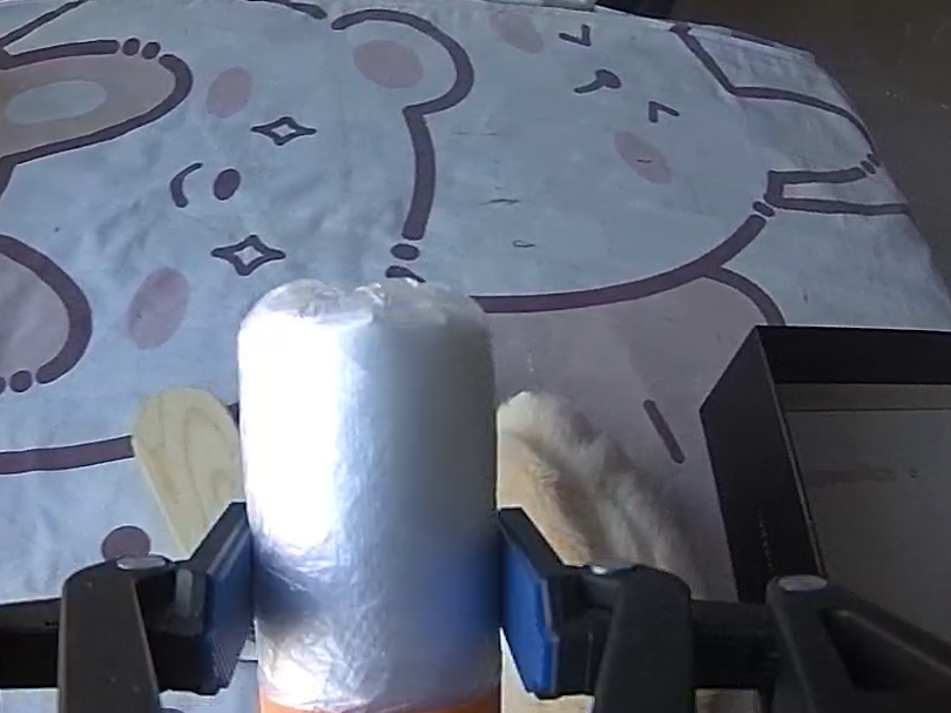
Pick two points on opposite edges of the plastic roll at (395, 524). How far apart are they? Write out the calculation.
Real span ≈ 3.7 cm
Endpoints: (251, 527), (493, 522)
Apparent span = √((493 − 251)² + (527 − 522)²) = 242 px
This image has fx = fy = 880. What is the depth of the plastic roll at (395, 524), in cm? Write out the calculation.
Depth = focal length × real span ÷ apparent span = 880 × 3.7 ÷ 242 = 13.5 cm
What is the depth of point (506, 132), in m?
0.53
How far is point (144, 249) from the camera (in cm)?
45.4
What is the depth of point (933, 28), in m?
1.05
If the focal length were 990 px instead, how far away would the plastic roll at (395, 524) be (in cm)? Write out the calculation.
Depth = focal length × real span ÷ apparent span = 990 × 3.7 ÷ 242 = 15.1 cm
